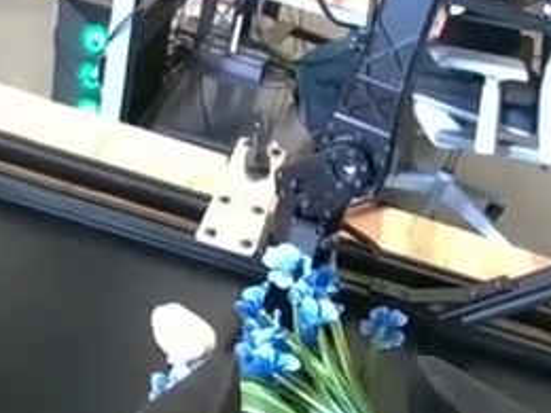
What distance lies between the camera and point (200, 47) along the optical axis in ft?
8.344

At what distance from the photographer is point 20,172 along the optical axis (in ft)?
1.896

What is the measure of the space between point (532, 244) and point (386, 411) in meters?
2.243

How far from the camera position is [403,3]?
463mm

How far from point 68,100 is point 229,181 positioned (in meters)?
1.627

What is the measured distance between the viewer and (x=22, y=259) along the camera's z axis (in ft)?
1.686

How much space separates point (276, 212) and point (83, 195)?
0.161 meters

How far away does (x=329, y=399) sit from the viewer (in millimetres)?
442

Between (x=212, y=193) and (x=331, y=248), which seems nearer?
(x=331, y=248)

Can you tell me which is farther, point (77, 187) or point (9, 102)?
point (9, 102)

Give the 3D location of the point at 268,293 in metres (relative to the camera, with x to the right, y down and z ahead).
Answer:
(-0.006, 0.064, 0.496)

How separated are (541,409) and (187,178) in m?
0.369

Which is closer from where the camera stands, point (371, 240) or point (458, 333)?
point (458, 333)

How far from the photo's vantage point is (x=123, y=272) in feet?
1.744

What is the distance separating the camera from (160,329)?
0.460m

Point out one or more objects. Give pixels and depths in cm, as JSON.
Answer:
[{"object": "blue sprays", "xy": [314, 312], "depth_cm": 46.3}]

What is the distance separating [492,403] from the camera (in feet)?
0.275

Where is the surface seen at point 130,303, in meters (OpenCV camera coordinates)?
(-0.107, 0.073, 0.503)
